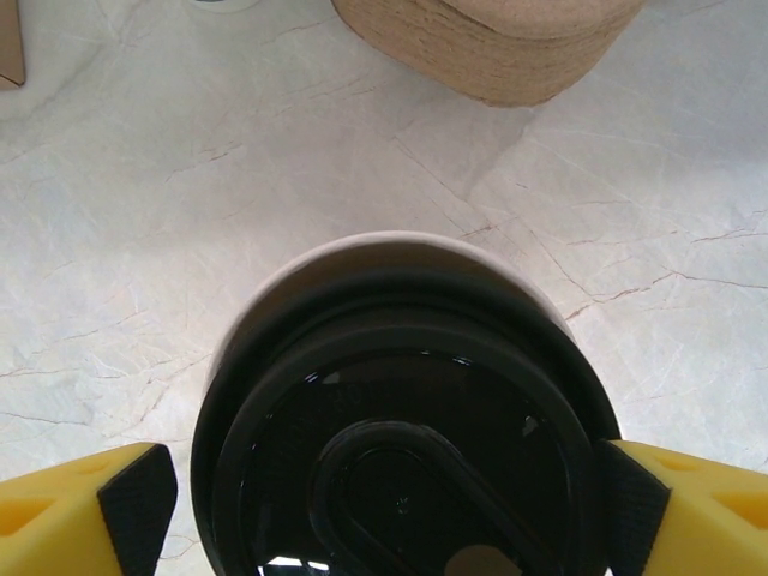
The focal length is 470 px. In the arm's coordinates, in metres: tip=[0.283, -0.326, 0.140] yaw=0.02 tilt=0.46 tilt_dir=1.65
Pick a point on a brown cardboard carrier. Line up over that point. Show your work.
Brown cardboard carrier: pixel (508, 53)
Spot straight below the gripper: (381, 467)
Error right in the picture: about 0.035 m
Error up in the picture: about 0.099 m
Picture right, in the arm's axes = (cos(yaw), sin(yaw)) = (cos(0.02), sin(0.02)) = (1.000, 0.020)
Picture up, in the arm's axes = (-sin(yaw), cos(yaw)) = (-0.020, 1.000)
Move = error right * picture right + error up * picture up = 0.035 * (1.000, 0.020) + 0.099 * (-0.020, 1.000) = (0.033, 0.100) m
Target = tip + move = (0.283, -0.326) + (0.033, 0.100) = (0.316, -0.226) m
Distance to move = sqrt(0.033^2 + 0.100^2) = 0.105 m
Lined up before the move (within 0.02 m)? 0.105 >= 0.02, so no
